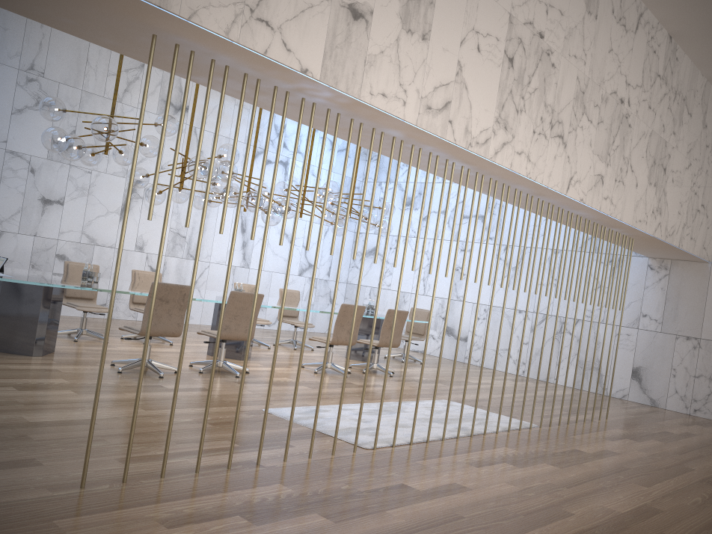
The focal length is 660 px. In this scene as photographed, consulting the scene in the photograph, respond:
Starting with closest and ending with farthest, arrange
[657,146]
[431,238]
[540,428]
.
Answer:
[540,428]
[657,146]
[431,238]

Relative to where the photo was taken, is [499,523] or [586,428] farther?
[586,428]

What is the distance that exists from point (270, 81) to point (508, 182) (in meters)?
3.05

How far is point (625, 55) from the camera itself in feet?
24.4

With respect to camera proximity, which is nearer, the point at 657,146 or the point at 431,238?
the point at 657,146

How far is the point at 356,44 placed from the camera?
4.32 m

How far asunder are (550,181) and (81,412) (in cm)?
463

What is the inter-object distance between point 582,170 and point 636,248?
161 inches

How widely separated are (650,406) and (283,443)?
815cm

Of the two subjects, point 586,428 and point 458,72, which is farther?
point 586,428

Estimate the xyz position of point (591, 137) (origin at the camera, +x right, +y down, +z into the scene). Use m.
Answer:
(2.50, -1.37, 7.00)

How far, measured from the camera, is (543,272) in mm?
7087

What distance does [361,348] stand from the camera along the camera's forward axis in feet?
36.7

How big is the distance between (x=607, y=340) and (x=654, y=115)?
478 cm

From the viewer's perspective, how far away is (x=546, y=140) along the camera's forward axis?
248 inches

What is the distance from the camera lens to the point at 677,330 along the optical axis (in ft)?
35.9

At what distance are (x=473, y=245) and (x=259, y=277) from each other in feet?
8.08

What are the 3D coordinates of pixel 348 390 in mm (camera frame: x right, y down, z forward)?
(-93, 1488, 7956)

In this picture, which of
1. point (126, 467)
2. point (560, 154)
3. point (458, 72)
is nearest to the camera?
point (126, 467)

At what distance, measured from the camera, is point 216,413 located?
5.74m

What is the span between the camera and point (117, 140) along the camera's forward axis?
1157 cm

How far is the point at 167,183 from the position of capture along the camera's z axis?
40.5 ft

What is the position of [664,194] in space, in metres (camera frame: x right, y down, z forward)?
(4.11, -0.96, 8.79)
